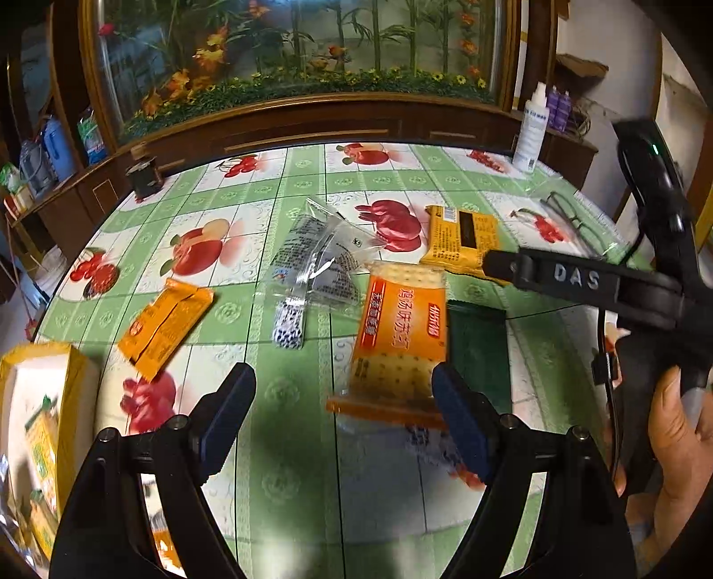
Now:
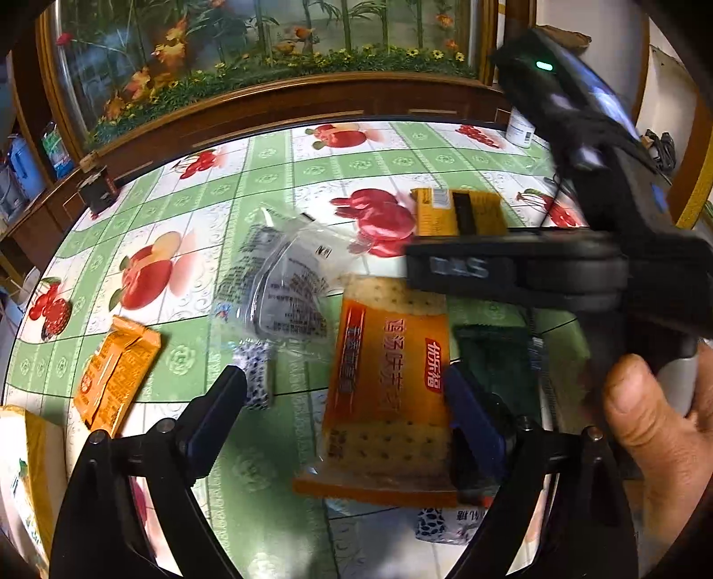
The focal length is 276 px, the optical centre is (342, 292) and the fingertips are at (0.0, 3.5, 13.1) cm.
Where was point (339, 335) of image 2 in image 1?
[367, 298]
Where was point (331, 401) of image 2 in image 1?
[359, 340]
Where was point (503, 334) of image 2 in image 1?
[484, 312]
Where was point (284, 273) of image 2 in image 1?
[334, 252]
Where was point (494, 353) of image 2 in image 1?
[475, 324]
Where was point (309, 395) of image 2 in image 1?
[331, 341]
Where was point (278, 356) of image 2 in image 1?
[309, 312]
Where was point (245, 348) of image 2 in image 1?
[289, 303]
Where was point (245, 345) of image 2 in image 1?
[290, 301]
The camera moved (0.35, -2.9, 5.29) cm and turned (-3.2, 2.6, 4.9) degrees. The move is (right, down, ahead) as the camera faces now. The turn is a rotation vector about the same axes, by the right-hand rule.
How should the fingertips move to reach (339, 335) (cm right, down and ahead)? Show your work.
Same point in image 1: (367, 298)
Lens distortion: small
With the camera's turn undone = (367, 298) rotated by (3.2, -2.6, -4.9) degrees = (354, 281)
Shift in y = 281 - 335 = -54 px
Pixels from centre = 281 - 292 = -11 px
Depth = (focal length * move down - pixels from centre * move ahead) / shift = (276 * (-2.9) - (-11) * 5.29) / (-54) = (-800.4 - (-58.19)) / (-54) = -742.21 / (-54) = 13.7 cm
Right of the camera = (x - centre x) * depth / focal length = (339 - 342) * 13.7 / 276 = -0.1 cm
Down from the camera = (y - centre y) * depth / focal length = (335 - 292) * 13.7 / 276 = 2.1 cm
Offset = (right, down, depth) - fingertips = (-0.1, 2.1, 13.7) - (0.0, 3.5, 13.1) = (-0.1, -1.4, 0.6) cm
Between the fingers? maybe
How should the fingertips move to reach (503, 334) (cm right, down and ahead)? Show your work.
Same point in image 1: (484, 312)
Lens distortion: too large to triangulate
Depth ~ 13.7 cm
Right of the camera ~ 9.2 cm
Down from the camera ~ 2.4 cm
Offset = (right, down, depth) - fingertips = (9.2, 2.4, 13.7) - (0.0, 3.5, 13.1) = (9.2, -1.1, 0.6) cm
Between the fingers? no
